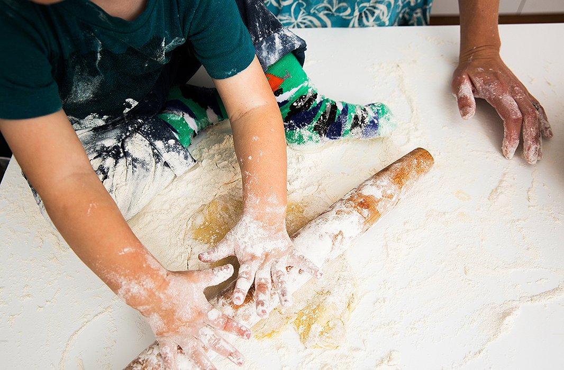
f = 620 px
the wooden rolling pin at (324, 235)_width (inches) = 1.9
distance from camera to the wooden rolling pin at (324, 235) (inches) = 26.2
